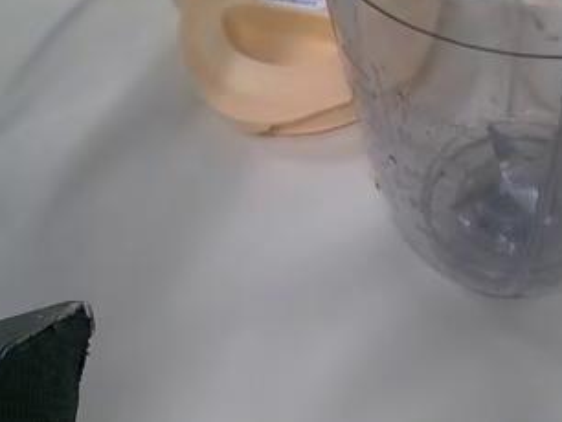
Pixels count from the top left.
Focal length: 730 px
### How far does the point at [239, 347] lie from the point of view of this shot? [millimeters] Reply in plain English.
The z-distance from the camera to the point at [239, 347] is 302 mm.

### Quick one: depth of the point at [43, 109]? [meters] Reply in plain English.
The camera is separated from the point at [43, 109] by 0.403 m.

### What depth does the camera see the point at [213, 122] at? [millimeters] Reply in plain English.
The camera sees the point at [213, 122] at a depth of 371 mm.

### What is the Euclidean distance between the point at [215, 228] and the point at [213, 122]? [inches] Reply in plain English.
The segment joining the point at [215, 228] and the point at [213, 122] has a length of 2.5 in.

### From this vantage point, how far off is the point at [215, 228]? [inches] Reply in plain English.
Seen from the camera, the point at [215, 228] lies at a depth of 13.2 in.

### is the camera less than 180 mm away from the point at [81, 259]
nope

